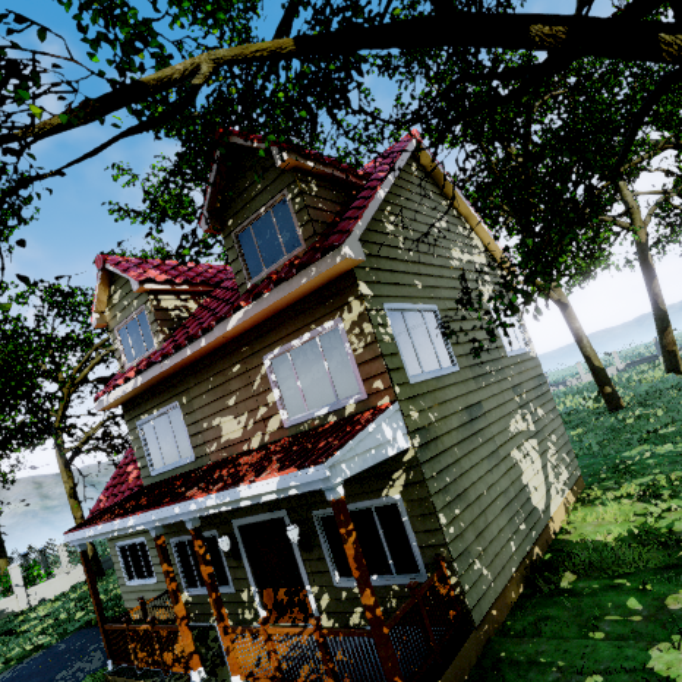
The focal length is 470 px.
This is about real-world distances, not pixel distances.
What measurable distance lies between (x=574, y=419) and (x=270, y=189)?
22.8m

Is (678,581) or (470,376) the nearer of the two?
(678,581)

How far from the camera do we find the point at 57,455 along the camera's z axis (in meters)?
23.5

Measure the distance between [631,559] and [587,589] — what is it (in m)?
1.01

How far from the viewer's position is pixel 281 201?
27.5 feet

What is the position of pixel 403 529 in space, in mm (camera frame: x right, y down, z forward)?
(996, 3012, 7255)

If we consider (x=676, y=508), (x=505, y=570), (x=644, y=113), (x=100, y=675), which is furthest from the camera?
(x=100, y=675)

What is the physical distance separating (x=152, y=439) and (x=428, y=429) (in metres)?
7.30

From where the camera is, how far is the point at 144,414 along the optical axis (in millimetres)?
11518

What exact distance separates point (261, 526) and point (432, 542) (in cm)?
391

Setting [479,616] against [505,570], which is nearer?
[479,616]

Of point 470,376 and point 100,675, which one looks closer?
point 470,376

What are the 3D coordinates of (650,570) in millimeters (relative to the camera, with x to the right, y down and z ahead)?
(5041, 3733, 7278)

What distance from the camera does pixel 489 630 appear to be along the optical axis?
22.3ft

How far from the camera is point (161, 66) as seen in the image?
782 centimetres

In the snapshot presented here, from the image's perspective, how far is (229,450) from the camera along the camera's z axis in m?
9.65

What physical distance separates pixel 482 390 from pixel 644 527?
4.08 meters

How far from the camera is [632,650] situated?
18.0 ft

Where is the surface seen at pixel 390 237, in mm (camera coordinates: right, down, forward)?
(917, -1891, 8862)

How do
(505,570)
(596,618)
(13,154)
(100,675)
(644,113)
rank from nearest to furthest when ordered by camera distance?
(644,113), (13,154), (596,618), (505,570), (100,675)

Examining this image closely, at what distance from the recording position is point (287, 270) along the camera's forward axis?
7810 mm

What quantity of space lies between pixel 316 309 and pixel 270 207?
2.08 m

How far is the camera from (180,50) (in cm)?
937
